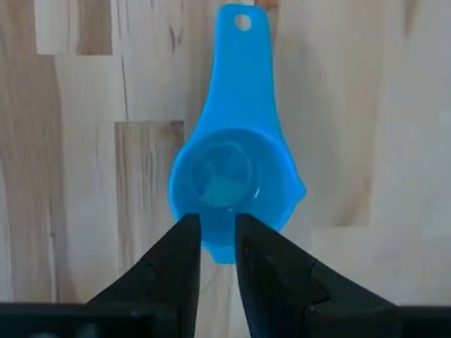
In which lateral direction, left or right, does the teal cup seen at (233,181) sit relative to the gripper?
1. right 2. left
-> 1.
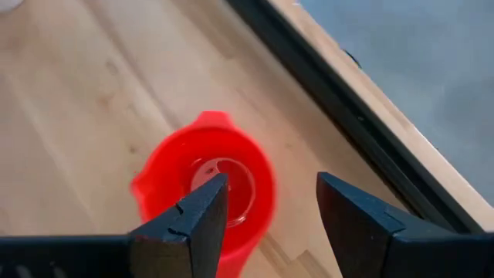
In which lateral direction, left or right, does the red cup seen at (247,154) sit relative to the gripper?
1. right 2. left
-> 2.
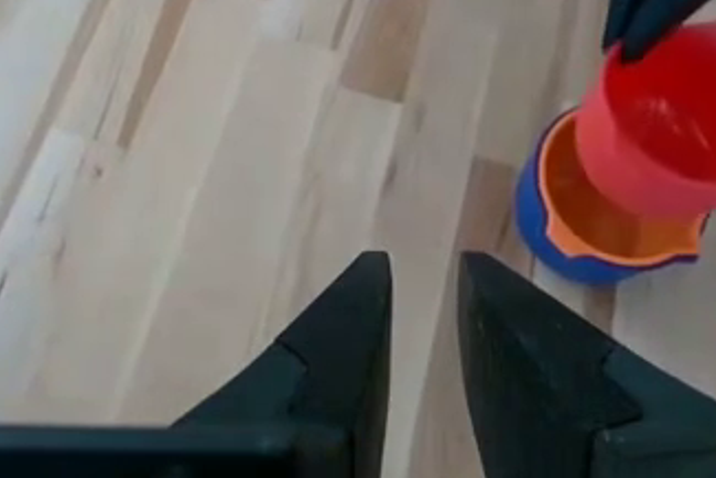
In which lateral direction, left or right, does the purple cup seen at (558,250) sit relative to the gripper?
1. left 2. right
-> 2.
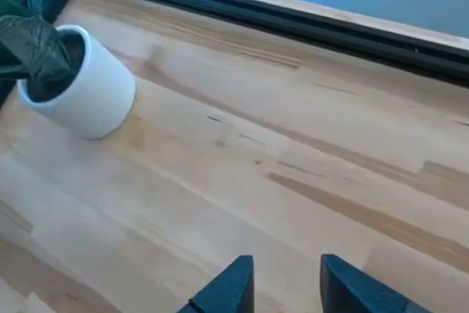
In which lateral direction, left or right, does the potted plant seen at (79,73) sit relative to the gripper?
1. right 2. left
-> 2.
